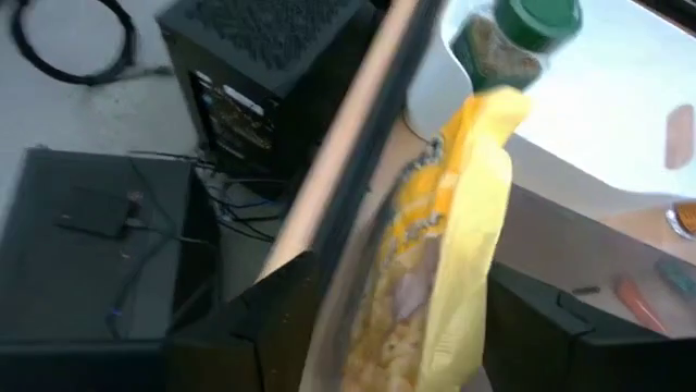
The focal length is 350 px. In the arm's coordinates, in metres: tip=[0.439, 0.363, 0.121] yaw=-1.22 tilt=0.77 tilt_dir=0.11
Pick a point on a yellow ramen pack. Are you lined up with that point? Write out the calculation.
Yellow ramen pack: at (419, 320)
Spot straight below the gripper: (383, 261)
Offset right in the image: about 0.003 m
Offset up in the image: about -0.019 m
Image right, in the arm's axes = (cos(yaw), sin(yaw)) = (cos(-1.22), sin(-1.22)) = (0.344, -0.939)
Image up, in the arm's axes = (-sin(yaw), cos(yaw)) = (0.939, 0.344)
Move = offset right * image right + offset up * image up = 0.003 * (0.344, -0.939) + (-0.019) * (0.939, 0.344) = (-0.017, -0.009) m
Goal = tip + move = (0.439, 0.363) + (-0.017, -0.009) = (0.422, 0.354) m
Length of the move = sqrt((-0.017)^2 + (-0.009)^2) = 0.019 m
Lined up (within 0.02 m)? 0.019 < 0.02, so yes
